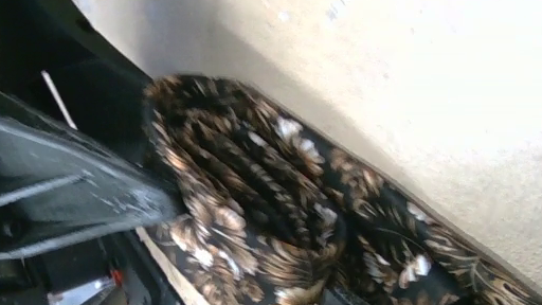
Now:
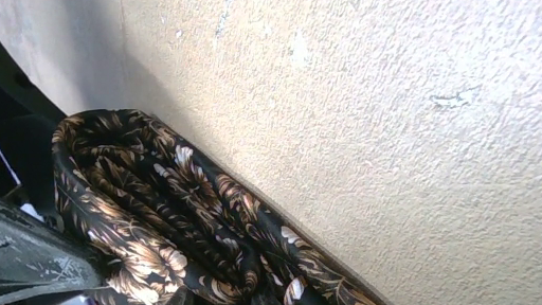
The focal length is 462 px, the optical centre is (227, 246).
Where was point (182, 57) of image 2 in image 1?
[282, 38]
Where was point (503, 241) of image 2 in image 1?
out of view
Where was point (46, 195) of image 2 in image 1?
hidden
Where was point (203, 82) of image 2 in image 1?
[304, 60]
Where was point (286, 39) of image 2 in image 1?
[411, 20]
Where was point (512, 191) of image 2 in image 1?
out of view
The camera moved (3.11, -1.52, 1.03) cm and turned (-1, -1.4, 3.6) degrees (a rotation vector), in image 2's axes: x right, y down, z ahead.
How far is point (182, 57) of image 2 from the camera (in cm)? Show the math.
Same point in image 1: (282, 38)
Lens distortion: small
Without the rotation = (282, 38) rotated by (1, 1.4, -3.6) degrees = (280, 24)
Shift in x = 280 - 182 = 98 px
Pixels from centre = 280 - 227 = 53 px
Depth = (focal length * move right - pixels from centre * move ahead) / shift = (462 * 3.11 - 53 * 1.03) / 98 = (1436.82 - 54.59) / 98 = 1382.23 / 98 = 14.1 cm
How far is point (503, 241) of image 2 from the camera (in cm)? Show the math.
Same point in image 1: out of view, so can't triangulate
Depth ~ 7.5 cm
